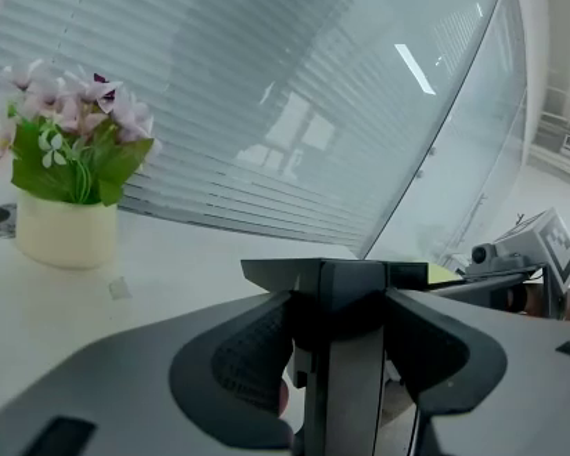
The distance between the lens and the spot at pixel (490, 138) is 0.77 meters.
The distance between the lens and the spot at pixel (170, 293) is 0.28 meters.
The distance between the lens and the spot at pixel (332, 191) is 0.53 meters.
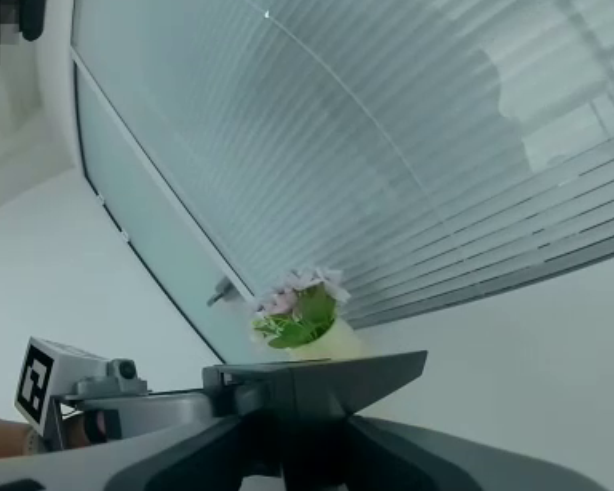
The distance between the lens and the spot at pixel (216, 256) is 0.70 meters.
The distance between the lens and the spot at pixel (235, 248) is 0.66 meters.
The distance between the lens and the spot at pixel (147, 248) is 1.15 meters.
